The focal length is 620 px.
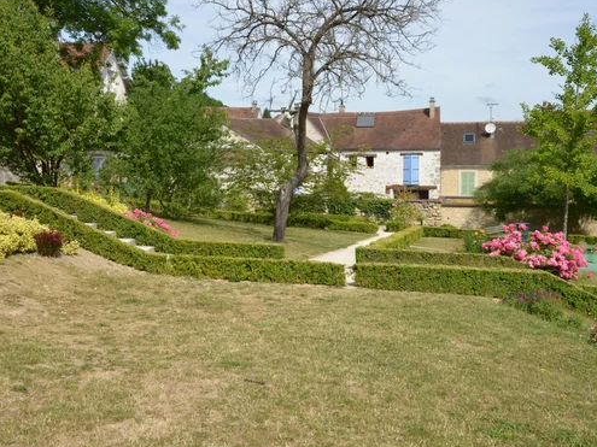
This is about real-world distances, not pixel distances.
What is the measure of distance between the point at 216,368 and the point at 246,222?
24242 mm

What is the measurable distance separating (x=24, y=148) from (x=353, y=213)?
23221mm

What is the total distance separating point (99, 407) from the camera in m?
5.91

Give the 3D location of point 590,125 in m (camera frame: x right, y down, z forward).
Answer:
(13.07, -4.37, 27.35)

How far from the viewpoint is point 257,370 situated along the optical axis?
7.34 meters

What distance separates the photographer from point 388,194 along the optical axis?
44506 millimetres

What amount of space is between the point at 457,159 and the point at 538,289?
32.1 meters

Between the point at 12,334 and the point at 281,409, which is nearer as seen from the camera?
the point at 281,409

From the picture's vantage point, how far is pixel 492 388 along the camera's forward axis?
23.3ft

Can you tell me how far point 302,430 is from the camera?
559 centimetres

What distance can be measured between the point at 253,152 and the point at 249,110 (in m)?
25.4

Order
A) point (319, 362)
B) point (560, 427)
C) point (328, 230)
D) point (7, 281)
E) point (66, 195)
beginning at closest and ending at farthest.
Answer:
1. point (560, 427)
2. point (319, 362)
3. point (7, 281)
4. point (66, 195)
5. point (328, 230)

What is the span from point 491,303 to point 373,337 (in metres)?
4.54

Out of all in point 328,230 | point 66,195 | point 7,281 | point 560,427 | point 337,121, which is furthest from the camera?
point 337,121

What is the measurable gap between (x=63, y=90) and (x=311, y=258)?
27.2 feet

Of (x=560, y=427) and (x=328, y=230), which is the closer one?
(x=560, y=427)

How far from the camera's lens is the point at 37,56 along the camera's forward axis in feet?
59.8

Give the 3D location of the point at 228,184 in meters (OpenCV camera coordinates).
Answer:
(-3.56, -1.97, 31.91)

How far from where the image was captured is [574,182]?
2706 cm

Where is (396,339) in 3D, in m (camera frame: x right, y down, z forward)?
(1.45, 1.72, 9.20)

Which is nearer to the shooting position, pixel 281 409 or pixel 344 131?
pixel 281 409

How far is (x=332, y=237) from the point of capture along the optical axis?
86.1 feet

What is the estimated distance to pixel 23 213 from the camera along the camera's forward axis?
47.9 ft
